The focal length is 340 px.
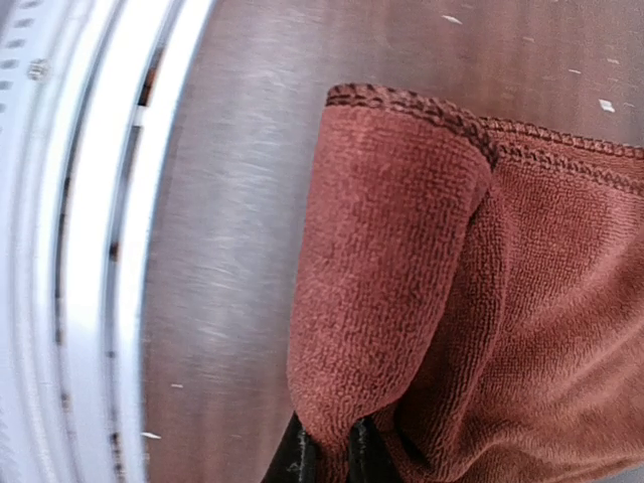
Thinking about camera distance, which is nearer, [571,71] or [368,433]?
[368,433]

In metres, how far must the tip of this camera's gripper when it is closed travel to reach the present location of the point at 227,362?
0.042

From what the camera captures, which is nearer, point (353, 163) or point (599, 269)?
point (353, 163)

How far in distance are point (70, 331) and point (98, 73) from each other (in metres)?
0.105

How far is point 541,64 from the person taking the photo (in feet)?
0.323

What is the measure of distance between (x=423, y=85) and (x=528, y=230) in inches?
2.46

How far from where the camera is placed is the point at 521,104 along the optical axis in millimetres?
100

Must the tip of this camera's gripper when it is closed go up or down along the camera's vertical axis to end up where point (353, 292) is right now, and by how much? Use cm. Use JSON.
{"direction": "up", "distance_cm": 4.3}

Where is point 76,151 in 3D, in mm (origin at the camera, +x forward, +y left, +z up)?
(105, 97, 34)

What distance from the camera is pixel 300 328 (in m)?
0.081

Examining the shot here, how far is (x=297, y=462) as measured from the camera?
6.3 centimetres

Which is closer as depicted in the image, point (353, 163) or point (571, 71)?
point (353, 163)

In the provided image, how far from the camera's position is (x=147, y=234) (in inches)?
4.22

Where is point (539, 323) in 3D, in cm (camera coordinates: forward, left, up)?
(11.1, -8.2, -3.2)

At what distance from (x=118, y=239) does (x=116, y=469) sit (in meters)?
0.114

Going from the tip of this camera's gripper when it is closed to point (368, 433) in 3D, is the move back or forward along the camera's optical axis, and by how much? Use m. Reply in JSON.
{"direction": "back", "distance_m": 0.023}

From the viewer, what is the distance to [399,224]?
0.072m

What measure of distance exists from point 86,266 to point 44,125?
0.063m

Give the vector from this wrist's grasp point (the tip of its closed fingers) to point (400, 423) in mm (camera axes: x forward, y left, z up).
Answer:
(8, -23, -6)

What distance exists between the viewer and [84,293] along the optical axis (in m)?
0.109

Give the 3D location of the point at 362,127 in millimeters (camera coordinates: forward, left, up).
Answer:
(72, -8, 25)

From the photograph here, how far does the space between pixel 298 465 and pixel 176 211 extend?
0.279 feet

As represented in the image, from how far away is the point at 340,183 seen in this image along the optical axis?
0.244ft

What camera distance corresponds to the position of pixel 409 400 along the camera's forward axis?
10.2cm

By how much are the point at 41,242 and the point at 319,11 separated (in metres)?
0.141
